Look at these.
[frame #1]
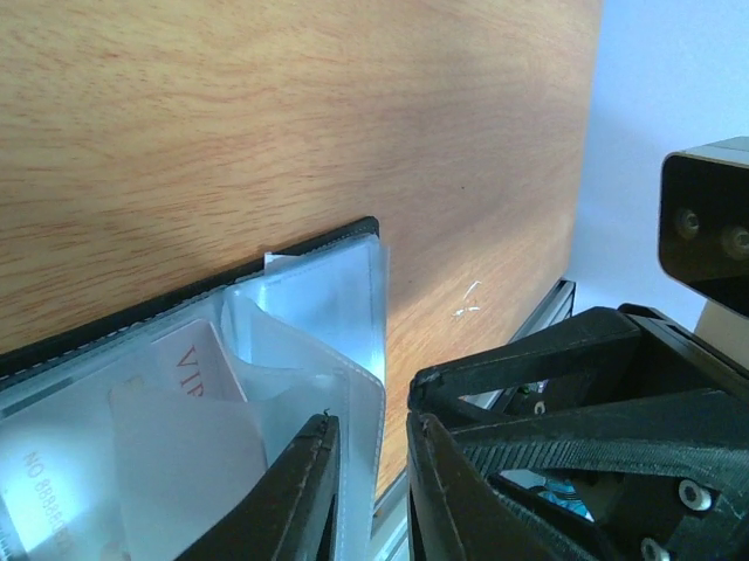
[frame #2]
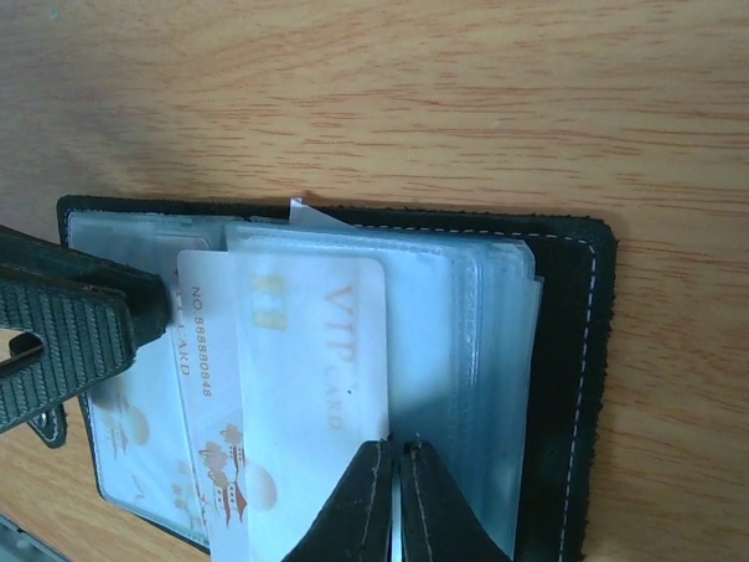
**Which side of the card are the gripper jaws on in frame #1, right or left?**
right

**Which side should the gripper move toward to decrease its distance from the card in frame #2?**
left

